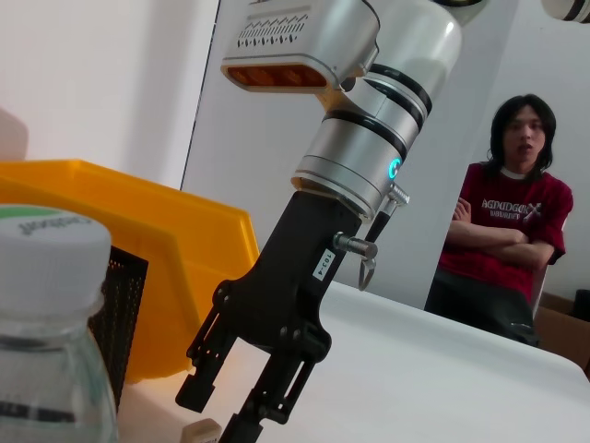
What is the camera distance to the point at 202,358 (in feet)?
1.10

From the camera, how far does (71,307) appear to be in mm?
136

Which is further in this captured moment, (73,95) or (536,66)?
(536,66)

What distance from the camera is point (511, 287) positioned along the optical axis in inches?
76.89

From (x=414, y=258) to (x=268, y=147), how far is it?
0.27m

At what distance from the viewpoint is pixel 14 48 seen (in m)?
0.47

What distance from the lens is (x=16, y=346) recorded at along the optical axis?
0.14 m

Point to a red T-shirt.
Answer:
[509,196]

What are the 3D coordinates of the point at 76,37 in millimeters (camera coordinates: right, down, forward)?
(-203, -179, 542)

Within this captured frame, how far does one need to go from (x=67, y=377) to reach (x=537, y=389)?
565mm

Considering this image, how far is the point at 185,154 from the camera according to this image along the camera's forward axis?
839 millimetres

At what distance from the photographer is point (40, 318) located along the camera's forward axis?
0.13m

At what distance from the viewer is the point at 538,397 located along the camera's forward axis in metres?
0.57

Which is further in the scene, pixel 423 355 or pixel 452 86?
pixel 452 86

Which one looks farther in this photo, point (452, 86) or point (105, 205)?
point (452, 86)

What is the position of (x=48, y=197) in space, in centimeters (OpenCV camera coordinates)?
(-16.8, -1.9, 39.6)

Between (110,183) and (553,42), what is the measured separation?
7.195 feet

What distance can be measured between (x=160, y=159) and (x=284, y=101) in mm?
193
